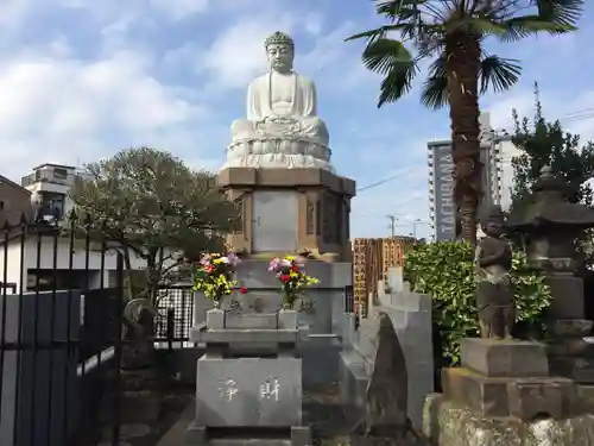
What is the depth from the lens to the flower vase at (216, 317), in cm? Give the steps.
Edges: (215, 301), (214, 329)
True size across the line of sight ≈ 33.6 cm
Size in the image = √((215 − 214)² + (329 − 301)²) = 28 px
Focal length ≈ 560 px
Distance = focal length × true size / size in the image = 560 × 33.6 / 28 = 672.0 cm
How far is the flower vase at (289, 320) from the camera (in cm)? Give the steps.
Edges: (287, 309), (287, 329)
True size across the line of sight ≈ 24.3 cm
Size in the image = 329 − 309 = 20 px
Distance = focal length × true size / size in the image = 560 × 24.3 / 20 = 680.4 cm
